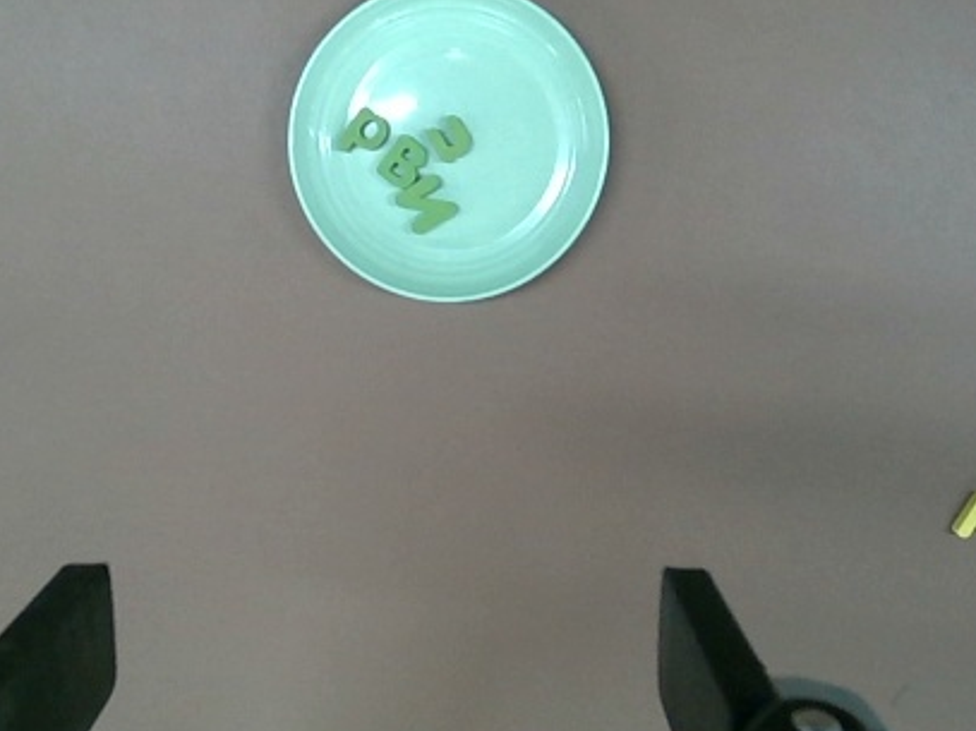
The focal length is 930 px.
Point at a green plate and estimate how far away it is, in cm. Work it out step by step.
Location: (449, 109)
Edge pixels: (288, 141), (607, 141)
Size in pixels = 607 - 288 = 319 px
Real size: about 20.0 cm
Distance = focal length * real size / size in pixels = 930 * 20.0 / 319 = 58.3 cm
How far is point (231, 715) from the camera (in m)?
0.655
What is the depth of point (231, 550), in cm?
64.1
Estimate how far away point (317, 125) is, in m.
0.590
